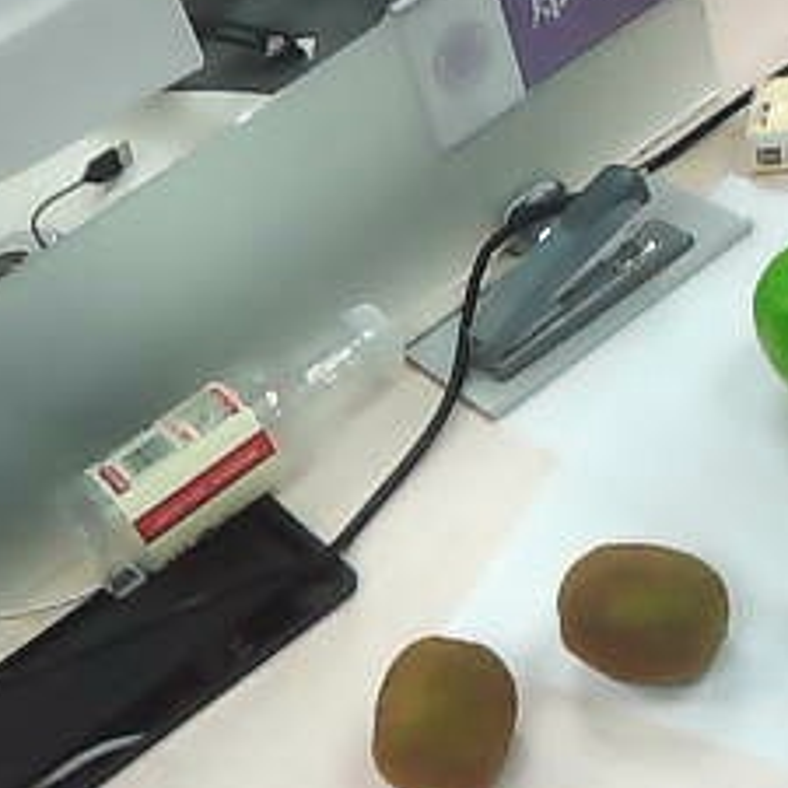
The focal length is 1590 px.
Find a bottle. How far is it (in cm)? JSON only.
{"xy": [225, 443], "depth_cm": 79.7}
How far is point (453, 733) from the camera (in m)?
0.636
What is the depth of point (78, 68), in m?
0.870
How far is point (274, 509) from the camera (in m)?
0.822
